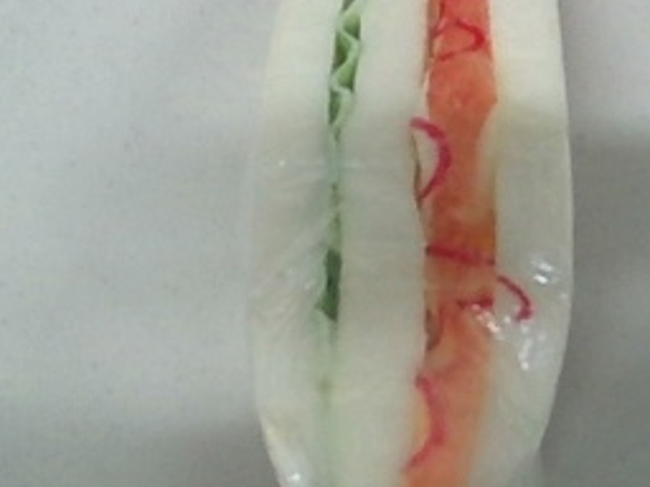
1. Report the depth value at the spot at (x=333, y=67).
0.158 meters
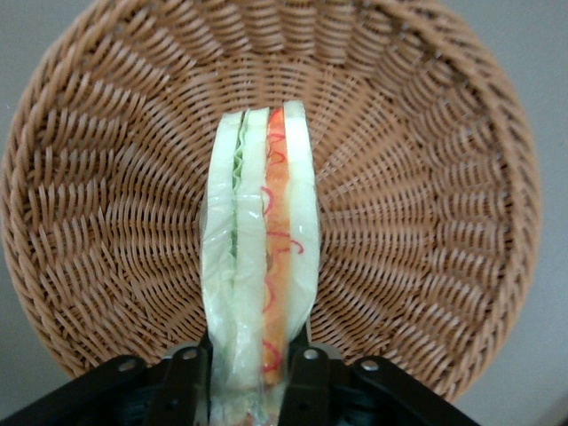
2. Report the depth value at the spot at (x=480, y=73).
0.165 meters
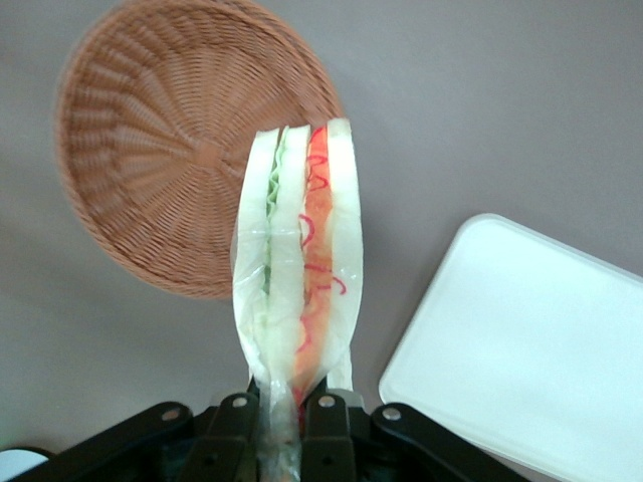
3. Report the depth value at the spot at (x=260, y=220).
0.162 meters
